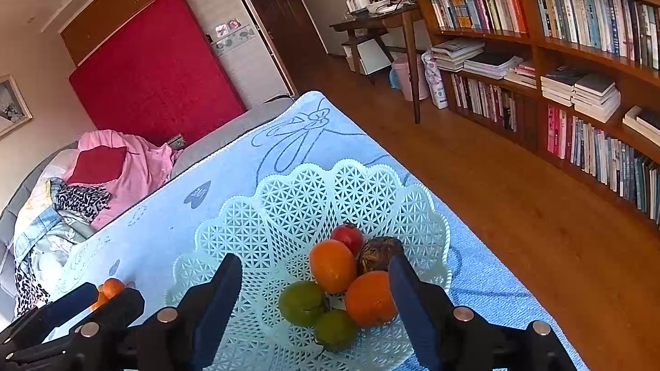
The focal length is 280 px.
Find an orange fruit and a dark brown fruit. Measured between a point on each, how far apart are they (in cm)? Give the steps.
Orange fruit: at (332, 262), depth ~ 20.0 cm
Dark brown fruit: at (376, 254), depth ~ 19.6 cm
Gap across the image ~ 3.1 cm
Depth gap = 20.0 - 19.6 = 0.4 cm
Straight-line distance = sqrt(gap across the image**2 + depth gap**2) = sqrt(3.1**2 + 0.4**2) = 3.1 cm
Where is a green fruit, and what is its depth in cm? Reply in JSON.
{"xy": [301, 302], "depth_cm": 18.4}
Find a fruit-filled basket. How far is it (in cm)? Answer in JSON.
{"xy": [270, 362], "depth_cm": 17.1}
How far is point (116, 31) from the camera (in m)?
2.323
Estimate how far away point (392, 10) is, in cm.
142.3
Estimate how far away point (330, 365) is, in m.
0.159
